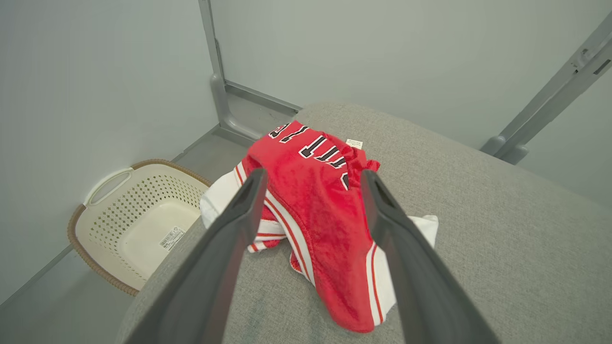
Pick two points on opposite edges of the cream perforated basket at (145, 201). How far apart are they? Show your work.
Actual size ≈ 27.7 cm
Edge pixels: (92, 268), (176, 165)
Size in pixels = √((176 − 92)² + (268 − 165)²) = 133 px
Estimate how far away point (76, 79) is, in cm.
38.0
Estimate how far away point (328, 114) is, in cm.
43.4
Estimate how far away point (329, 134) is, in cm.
38.8
